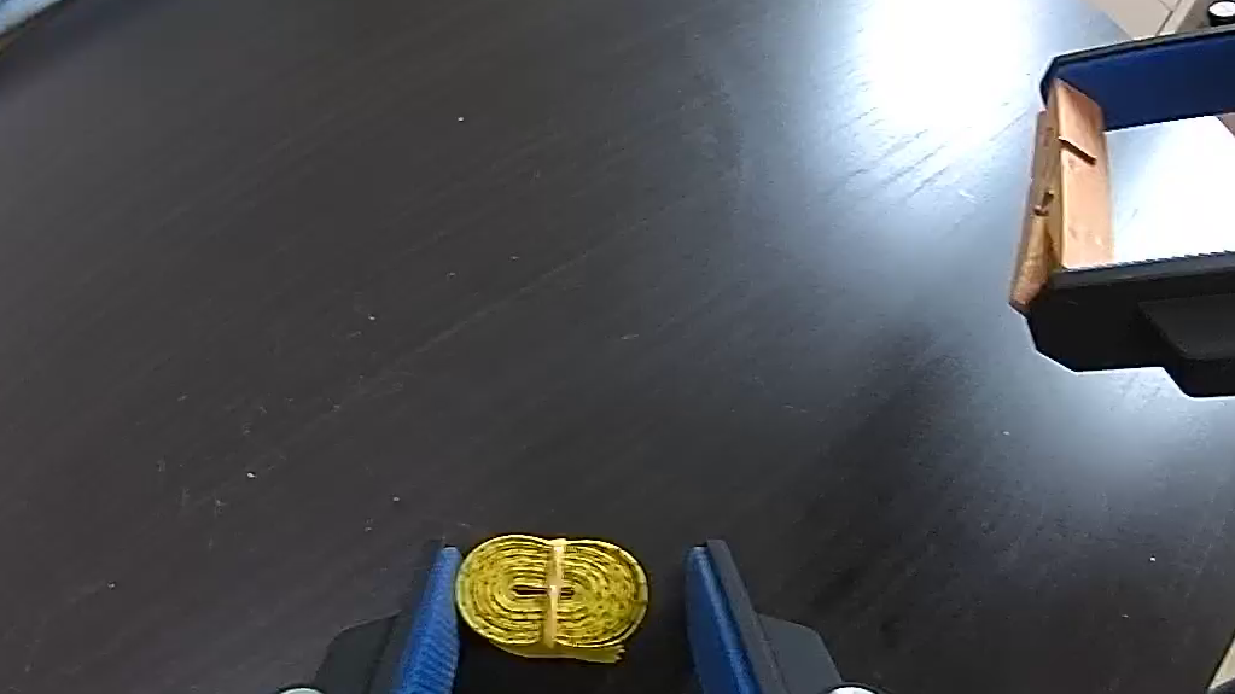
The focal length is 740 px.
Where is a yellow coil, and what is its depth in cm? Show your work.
Pixel: (552, 594)
Edge pixels: (548, 660), (555, 538)
Span in the image = √((555 − 548)² + (660 − 538)²) = 122 px
Real span ≈ 2.0 cm
Distance from the camera = focal length × real span ÷ span in the image = 740 × 2.0 ÷ 122 = 12.1 cm
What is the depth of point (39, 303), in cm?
15.2
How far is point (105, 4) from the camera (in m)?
0.204
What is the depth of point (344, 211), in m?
0.162
